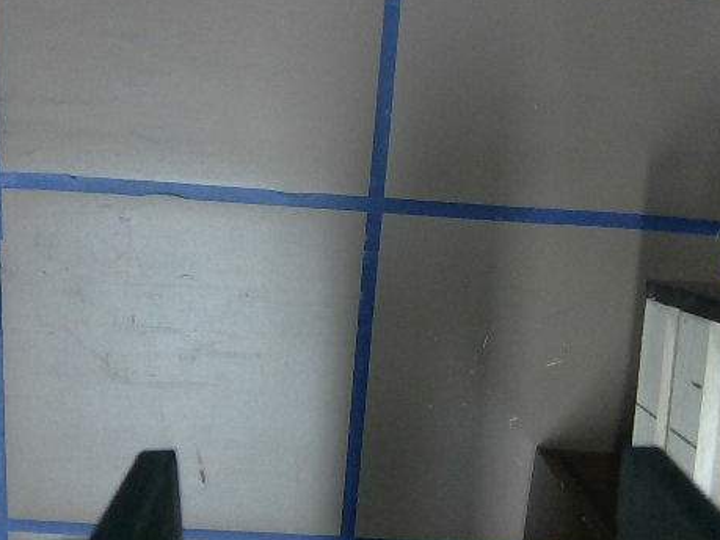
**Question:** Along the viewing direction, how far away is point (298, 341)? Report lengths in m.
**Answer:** 0.452 m.

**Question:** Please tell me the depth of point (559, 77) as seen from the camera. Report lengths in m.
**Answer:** 0.433 m.

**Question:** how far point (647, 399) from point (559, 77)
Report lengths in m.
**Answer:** 0.191 m.

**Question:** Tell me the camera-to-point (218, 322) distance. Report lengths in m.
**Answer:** 0.447 m.

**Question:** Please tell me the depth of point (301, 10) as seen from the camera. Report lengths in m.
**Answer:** 0.415 m.

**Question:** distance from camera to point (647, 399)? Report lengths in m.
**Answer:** 0.400 m.

